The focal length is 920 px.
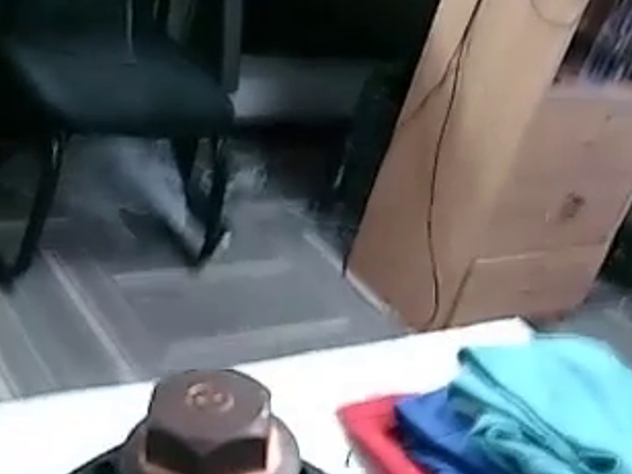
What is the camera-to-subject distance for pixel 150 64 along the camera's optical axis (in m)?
2.331

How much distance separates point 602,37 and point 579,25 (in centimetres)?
9.9

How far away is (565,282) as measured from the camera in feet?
8.867

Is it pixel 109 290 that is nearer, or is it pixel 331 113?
pixel 109 290

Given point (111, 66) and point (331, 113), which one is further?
point (331, 113)

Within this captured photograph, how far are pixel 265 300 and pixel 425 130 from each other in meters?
0.600

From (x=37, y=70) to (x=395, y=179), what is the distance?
0.977m

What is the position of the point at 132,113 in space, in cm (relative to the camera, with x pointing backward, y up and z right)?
(-205.6, 27.3, -40.8)

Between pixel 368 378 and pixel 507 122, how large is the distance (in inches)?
62.13

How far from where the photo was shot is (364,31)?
3.305 metres

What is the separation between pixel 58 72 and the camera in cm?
209.7

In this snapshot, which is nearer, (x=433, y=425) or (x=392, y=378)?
(x=433, y=425)

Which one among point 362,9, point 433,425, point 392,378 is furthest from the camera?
point 362,9

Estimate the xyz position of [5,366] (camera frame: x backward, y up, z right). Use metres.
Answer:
(-1.838, -0.262, -0.633)

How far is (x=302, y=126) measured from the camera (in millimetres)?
3433

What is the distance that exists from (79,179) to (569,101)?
1360mm

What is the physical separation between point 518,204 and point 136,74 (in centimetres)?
98.5

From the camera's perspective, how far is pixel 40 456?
554 mm

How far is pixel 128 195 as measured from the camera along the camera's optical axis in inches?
105.69

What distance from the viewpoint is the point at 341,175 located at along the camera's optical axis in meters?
3.090

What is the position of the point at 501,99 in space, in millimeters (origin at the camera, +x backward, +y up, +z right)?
(-2222, 317, 429)

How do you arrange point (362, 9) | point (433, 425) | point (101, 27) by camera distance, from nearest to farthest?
point (433, 425), point (101, 27), point (362, 9)

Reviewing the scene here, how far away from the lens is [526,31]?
7.072 feet
